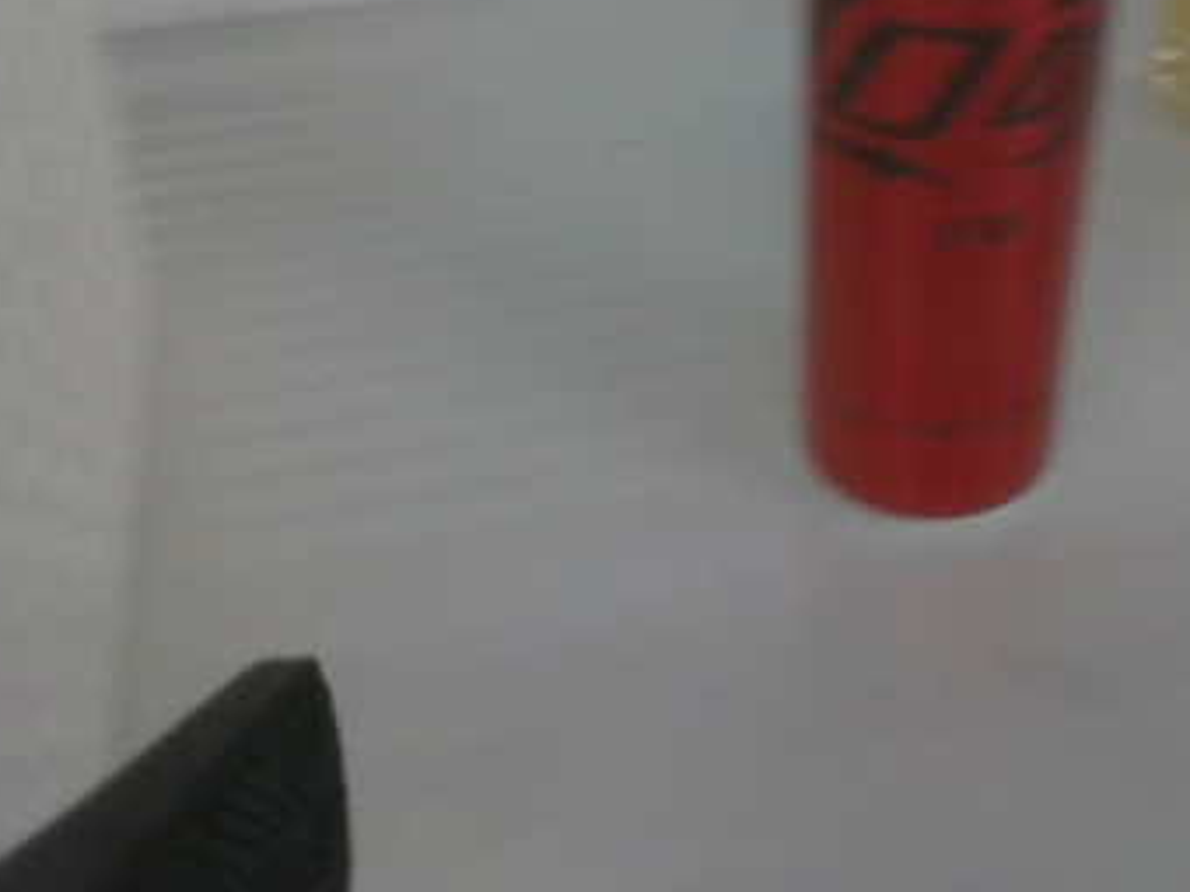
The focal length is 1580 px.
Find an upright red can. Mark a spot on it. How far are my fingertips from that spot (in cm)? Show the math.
Where the fingertips would meet: at (836, 761), depth ≈ 11.9 cm
Upright red can: at (960, 124), depth ≈ 27.2 cm
Forward = object depth − fingertip depth = 27.2 − 11.9 = 15.3 cm
Right of the fingertips ≈ 2.6 cm
Down from the fingertips ≈ -7.0 cm
Distance = √(forward² + right² + down²) = √(15.3² + 2.6² + (-7.0)²) = 17.0 cm
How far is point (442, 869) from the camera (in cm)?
26.8
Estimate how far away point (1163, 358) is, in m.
0.38
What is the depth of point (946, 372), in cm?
30.9
